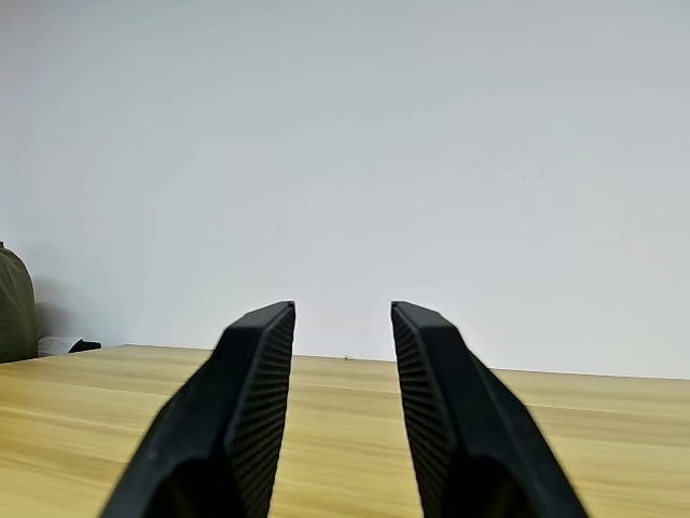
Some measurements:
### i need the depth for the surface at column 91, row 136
854 mm

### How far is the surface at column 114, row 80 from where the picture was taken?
828 mm

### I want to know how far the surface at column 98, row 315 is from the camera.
896 mm

